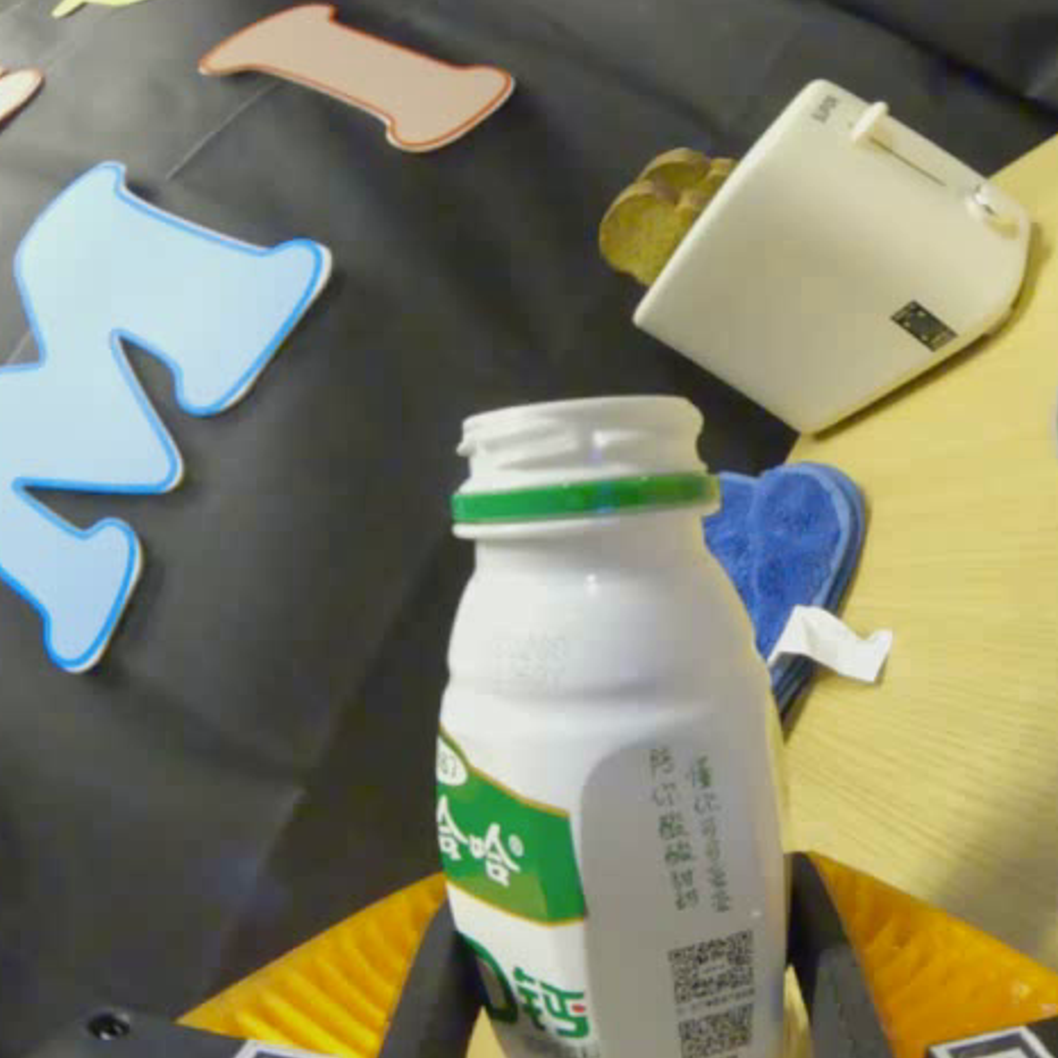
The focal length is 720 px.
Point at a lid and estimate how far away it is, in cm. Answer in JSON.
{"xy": [593, 455], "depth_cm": 9.1}
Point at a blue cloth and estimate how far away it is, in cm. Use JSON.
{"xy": [786, 523], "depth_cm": 34.9}
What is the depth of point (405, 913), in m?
0.11
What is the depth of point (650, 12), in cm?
49.4
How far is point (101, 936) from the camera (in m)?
0.36
